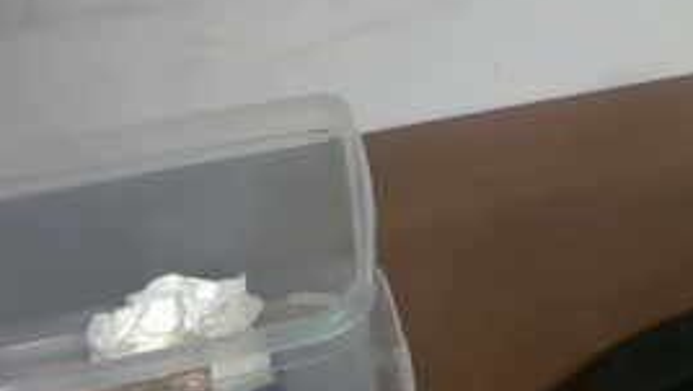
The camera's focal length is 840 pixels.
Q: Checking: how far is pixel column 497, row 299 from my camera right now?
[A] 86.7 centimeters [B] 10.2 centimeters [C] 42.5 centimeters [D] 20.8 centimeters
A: [C]
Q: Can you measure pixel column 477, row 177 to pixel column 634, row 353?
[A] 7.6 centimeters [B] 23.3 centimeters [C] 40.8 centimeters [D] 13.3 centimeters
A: [B]
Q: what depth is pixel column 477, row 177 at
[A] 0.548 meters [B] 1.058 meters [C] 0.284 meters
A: [A]
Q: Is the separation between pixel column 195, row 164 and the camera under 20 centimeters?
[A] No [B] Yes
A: [A]
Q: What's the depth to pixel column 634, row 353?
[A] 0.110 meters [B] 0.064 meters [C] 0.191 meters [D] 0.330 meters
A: [D]
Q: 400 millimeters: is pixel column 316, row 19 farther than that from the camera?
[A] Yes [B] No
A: [A]
